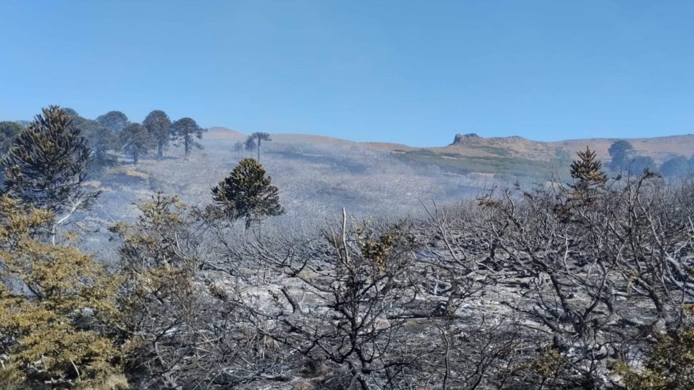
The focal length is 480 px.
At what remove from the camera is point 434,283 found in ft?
41.9

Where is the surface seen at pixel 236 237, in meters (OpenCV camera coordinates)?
(-4.72, 1.83, 20.65)

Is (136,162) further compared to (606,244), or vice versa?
(136,162)

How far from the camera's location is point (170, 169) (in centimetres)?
6391

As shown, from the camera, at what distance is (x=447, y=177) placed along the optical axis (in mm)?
70714

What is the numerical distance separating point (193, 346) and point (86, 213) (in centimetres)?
3803

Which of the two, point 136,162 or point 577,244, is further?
point 136,162

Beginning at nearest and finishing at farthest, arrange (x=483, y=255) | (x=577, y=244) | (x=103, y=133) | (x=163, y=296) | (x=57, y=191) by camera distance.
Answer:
(x=163, y=296) < (x=577, y=244) < (x=483, y=255) < (x=57, y=191) < (x=103, y=133)

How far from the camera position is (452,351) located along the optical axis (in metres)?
7.56

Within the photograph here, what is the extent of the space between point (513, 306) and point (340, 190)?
48.2m

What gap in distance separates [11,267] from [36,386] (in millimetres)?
2506

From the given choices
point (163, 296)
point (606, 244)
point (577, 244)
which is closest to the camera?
point (606, 244)

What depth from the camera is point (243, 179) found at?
24391 mm

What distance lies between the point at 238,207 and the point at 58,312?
626 inches

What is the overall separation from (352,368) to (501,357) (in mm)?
1873

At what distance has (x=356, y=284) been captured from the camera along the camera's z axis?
4831 mm

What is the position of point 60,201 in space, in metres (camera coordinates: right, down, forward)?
(-13.20, 0.31, 22.17)

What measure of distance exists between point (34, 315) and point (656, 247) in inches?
501

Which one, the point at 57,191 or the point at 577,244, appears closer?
the point at 577,244

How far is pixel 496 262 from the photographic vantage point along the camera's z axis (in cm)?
1231

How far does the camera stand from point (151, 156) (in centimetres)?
7436

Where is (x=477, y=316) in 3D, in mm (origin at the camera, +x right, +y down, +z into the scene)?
(2867, 2660, 10629)

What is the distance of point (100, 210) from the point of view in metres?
41.0
